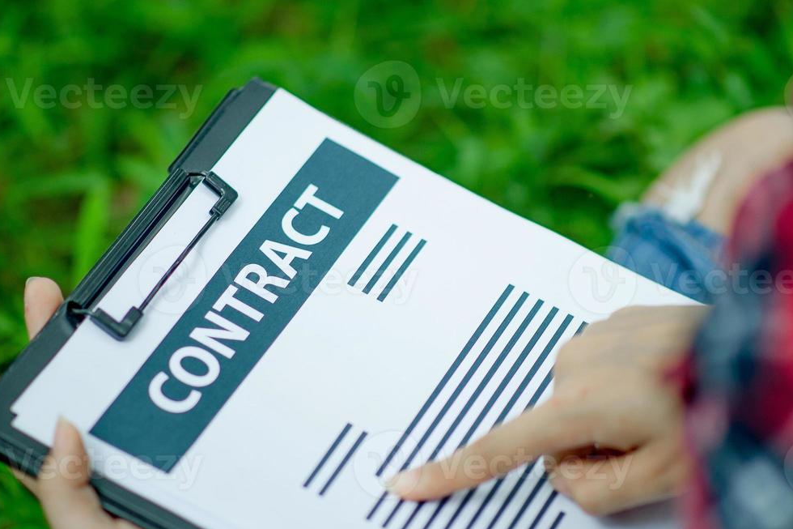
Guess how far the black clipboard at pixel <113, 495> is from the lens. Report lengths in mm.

603 mm

